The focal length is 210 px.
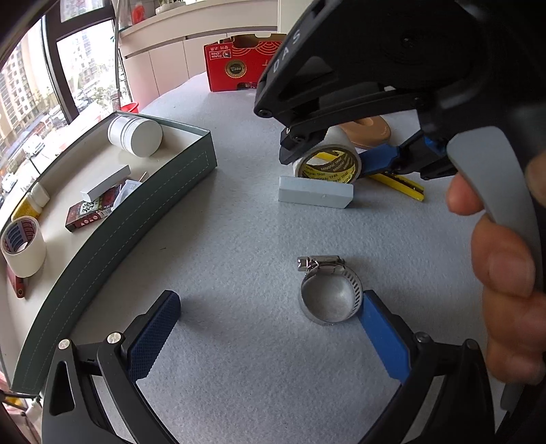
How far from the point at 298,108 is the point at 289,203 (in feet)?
0.25

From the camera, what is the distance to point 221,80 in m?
0.27

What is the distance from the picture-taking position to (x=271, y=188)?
15.8cm

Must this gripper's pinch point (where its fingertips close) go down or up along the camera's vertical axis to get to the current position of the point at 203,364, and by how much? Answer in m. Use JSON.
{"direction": "down", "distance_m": 0.035}

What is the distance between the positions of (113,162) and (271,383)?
0.25 meters

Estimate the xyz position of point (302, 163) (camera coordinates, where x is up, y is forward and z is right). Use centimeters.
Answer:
(4.7, 13.4, 2.4)

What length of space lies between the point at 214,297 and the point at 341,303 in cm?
7.2

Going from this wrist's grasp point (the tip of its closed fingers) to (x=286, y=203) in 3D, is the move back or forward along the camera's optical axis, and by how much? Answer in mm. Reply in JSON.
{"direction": "forward", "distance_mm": 20}

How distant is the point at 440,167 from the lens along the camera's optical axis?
9.6 cm

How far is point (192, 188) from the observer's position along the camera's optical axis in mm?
159

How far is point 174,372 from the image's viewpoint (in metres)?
0.09

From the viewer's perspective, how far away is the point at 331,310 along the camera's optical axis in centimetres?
10.8

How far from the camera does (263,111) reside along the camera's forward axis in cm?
7.9

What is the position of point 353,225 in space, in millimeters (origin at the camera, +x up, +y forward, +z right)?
(6, 140, 60)

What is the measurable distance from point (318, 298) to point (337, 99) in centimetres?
10.1

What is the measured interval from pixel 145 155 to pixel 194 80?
304 millimetres

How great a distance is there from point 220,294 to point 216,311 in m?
0.01

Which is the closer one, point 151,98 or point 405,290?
point 405,290

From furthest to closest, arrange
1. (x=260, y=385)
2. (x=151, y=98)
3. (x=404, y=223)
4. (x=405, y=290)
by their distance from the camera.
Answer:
(x=151, y=98) > (x=404, y=223) > (x=405, y=290) > (x=260, y=385)

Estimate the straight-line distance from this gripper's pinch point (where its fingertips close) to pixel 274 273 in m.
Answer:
0.01

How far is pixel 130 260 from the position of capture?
124mm

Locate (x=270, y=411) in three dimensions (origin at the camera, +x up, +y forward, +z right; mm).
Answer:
(-91, 79, 1)

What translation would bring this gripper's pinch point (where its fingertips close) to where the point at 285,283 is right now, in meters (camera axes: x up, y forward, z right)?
(0.006, -0.012, 0.011)

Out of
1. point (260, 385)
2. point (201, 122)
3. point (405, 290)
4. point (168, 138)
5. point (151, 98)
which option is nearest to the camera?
point (260, 385)

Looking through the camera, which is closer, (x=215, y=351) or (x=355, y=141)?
(x=215, y=351)

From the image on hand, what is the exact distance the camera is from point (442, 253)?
126 mm

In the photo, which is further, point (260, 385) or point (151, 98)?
point (151, 98)
